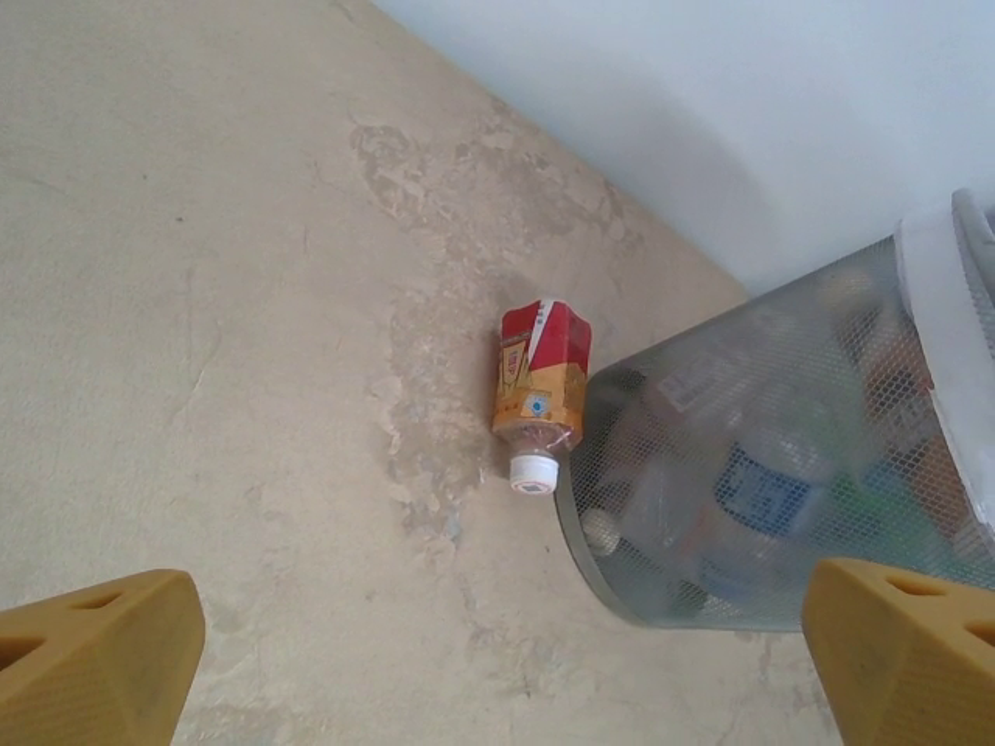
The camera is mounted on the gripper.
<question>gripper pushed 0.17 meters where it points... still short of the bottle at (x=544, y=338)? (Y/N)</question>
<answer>Y</answer>
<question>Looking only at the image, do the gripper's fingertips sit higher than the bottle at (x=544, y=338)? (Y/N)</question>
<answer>N</answer>
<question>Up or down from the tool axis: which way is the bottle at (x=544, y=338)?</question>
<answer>down</answer>
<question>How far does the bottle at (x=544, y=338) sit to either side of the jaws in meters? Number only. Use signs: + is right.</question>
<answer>+0.033</answer>
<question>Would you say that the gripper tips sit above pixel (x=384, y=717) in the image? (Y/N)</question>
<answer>Y</answer>
